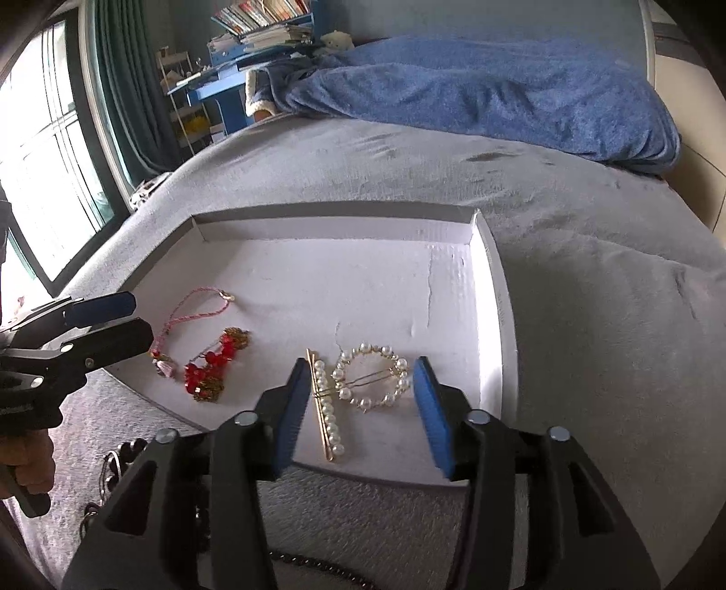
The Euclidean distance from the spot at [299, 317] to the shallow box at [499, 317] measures 12.5 cm.
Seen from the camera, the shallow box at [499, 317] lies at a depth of 13.1 cm.
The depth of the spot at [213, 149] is 52.5 cm.
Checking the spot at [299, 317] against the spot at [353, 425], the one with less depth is the spot at [353, 425].
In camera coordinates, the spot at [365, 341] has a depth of 16.6 cm.
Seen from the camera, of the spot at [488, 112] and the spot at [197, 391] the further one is the spot at [488, 112].
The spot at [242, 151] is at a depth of 53.4 cm.
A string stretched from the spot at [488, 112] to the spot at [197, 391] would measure 80.7 cm.
